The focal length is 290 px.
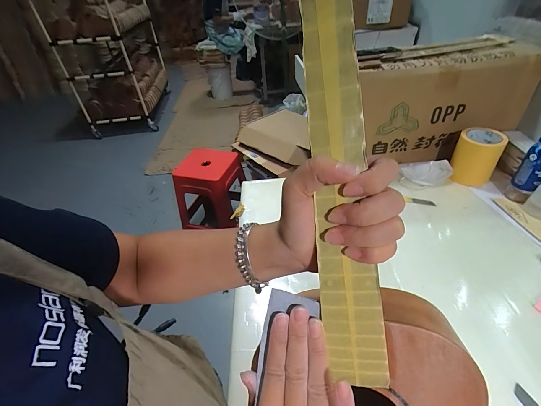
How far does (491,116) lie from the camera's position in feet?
2.50

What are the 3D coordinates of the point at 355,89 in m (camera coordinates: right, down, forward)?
(0.057, -0.076, 0.193)

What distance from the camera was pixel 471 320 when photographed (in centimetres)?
47.7

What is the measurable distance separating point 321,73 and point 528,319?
0.57m

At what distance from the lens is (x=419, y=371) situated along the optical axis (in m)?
0.21

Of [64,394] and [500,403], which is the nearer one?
[64,394]

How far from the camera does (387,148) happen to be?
0.81 meters

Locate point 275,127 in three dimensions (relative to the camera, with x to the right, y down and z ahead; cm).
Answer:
(2.7, -39.4, 148.9)

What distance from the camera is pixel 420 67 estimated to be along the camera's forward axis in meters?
0.67

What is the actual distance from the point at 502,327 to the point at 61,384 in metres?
0.60

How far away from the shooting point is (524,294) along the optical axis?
0.52m

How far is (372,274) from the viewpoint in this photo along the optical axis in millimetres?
207

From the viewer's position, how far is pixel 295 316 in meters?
0.22

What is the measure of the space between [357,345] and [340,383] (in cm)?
3.2

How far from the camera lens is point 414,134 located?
781 mm

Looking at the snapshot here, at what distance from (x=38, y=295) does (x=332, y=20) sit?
260 millimetres

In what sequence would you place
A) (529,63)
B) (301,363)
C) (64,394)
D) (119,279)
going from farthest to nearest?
1. (529,63)
2. (119,279)
3. (301,363)
4. (64,394)

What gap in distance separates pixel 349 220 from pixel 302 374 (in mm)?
119

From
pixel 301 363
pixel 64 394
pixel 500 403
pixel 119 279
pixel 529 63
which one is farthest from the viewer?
pixel 529 63

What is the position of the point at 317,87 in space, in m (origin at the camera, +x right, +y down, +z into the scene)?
(0.033, -0.081, 0.201)

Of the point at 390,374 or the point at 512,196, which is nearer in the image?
the point at 390,374

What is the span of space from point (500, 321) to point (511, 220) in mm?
290
